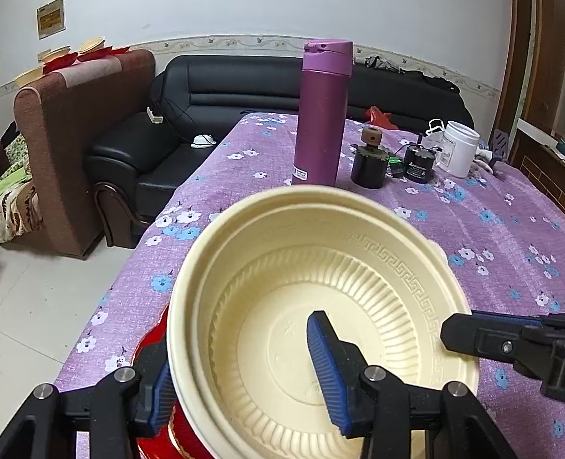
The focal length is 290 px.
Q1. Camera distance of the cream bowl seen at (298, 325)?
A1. 14.4 cm

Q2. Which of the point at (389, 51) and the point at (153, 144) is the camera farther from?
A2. the point at (389, 51)

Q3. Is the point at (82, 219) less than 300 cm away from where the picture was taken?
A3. yep

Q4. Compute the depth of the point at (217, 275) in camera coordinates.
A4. 12.0 cm

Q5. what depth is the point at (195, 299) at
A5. 10.1 cm

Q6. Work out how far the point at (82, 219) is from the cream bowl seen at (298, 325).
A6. 143.2 cm

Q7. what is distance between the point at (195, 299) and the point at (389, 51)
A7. 189.4 cm

